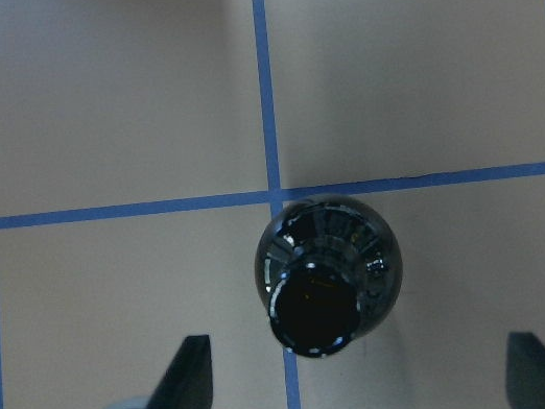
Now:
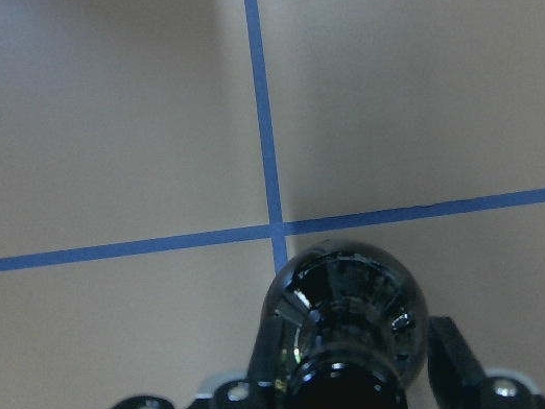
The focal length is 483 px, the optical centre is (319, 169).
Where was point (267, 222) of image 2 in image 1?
[266, 189]
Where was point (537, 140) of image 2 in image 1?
[519, 119]
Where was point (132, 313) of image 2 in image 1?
[139, 268]
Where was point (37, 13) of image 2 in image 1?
out of view
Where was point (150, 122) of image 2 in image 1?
[160, 93]
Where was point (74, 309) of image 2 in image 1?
[86, 263]
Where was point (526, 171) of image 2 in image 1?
[508, 148]
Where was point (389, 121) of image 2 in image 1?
[383, 98]
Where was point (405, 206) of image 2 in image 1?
[394, 176]
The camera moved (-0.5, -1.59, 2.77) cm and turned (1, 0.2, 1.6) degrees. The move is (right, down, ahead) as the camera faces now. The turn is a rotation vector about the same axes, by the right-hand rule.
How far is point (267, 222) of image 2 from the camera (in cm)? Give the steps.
Match in image 1: (266, 189)
Lens distortion: small
With the camera's turn undone = (266, 189) rotated by (-1, -0.2, -1.6) degrees = (265, 199)
Parallax in y = 199 − 222 = -23 px
Pixels from centre = 199 − 169 = 30 px
Depth = (focal length × move down − pixels from centre × move ahead) ÷ parallax = (483 × (-1.59) − 30 × 2.77) ÷ (-23) = (-767.97 − 83.1) ÷ (-23) = -851.07 ÷ (-23) = 37.0 cm
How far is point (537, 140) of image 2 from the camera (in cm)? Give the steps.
Match in image 1: (519, 119)
Lens distortion: small
With the camera's turn undone = (519, 119) rotated by (-1, -0.2, -1.6) degrees = (515, 122)
Parallax in x = 515 − 537 = -22 px
Pixels from centre = 515 − 319 = 196 px
Depth = (focal length × move right − pixels from centre × move ahead) ÷ parallax = (483 × (-0.5) − 196 × 2.77) ÷ (-22) = (-241.5 − 542.92) ÷ (-22) = -784.42 ÷ (-22) = 35.7 cm
